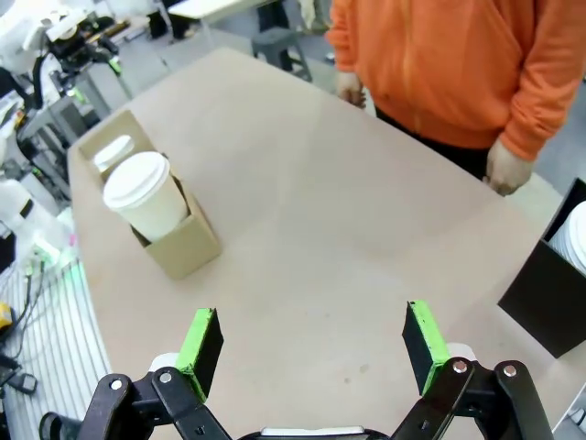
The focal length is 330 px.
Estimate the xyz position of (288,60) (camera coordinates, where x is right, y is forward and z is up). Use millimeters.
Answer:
(-34, 2298, 1266)

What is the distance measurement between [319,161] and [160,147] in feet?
1.236

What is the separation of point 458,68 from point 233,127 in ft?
1.466

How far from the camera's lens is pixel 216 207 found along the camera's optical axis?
53.8 cm

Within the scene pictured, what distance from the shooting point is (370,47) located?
50.1 centimetres

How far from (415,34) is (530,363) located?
46.3 centimetres

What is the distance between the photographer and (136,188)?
36.2cm

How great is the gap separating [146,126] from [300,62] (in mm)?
1994

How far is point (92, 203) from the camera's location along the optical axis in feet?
2.116

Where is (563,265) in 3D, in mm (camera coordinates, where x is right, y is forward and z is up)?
(233, 219, -32)

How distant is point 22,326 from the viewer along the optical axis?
2.189 ft

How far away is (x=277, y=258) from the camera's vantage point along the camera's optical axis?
0.455m

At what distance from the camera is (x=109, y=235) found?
56.8 cm

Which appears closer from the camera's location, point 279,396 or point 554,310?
point 554,310

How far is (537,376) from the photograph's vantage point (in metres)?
0.278

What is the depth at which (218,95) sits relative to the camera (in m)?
0.764

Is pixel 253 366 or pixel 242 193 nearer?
pixel 253 366

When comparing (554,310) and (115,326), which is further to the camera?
(115,326)

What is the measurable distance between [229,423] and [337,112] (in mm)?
549

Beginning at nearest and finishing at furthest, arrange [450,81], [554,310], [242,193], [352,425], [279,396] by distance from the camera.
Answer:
[554,310] < [352,425] < [279,396] < [450,81] < [242,193]

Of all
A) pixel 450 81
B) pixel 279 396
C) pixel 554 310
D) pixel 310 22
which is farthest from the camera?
pixel 310 22

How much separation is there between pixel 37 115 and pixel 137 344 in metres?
2.061

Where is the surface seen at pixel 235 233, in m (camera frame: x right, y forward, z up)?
(-0.087, 0.497, -0.007)
